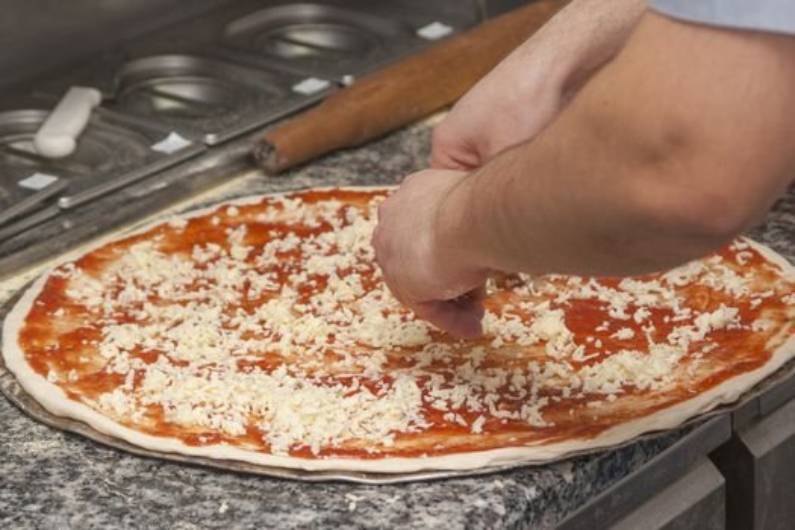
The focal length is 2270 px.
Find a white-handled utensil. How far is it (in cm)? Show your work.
Pixel: (67, 123)
Endpoints: (43, 155), (91, 88)
Size in the image = √((91 - 43)² + (155 - 88)²) = 82 px
Physical size ≈ 8.5 cm
Depth = focal length · physical size / size in the image = 2270 · 8.5 / 82 = 235.3 cm
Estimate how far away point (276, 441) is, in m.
1.802
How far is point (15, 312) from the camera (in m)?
2.023
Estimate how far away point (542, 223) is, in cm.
152.6
